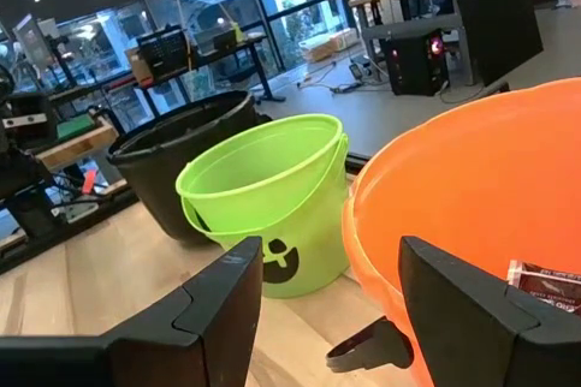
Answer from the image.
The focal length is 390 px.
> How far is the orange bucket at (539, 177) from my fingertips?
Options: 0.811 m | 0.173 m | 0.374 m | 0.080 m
0.173 m
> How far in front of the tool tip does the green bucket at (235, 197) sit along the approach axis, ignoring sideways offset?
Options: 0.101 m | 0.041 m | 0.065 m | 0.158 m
0.158 m
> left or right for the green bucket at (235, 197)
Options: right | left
left
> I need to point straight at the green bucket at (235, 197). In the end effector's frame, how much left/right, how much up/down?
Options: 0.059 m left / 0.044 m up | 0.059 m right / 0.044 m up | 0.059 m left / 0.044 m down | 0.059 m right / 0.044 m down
0.059 m left / 0.044 m down
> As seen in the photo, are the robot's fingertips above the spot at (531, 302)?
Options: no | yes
yes
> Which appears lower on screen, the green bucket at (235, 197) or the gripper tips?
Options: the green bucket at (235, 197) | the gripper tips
the gripper tips
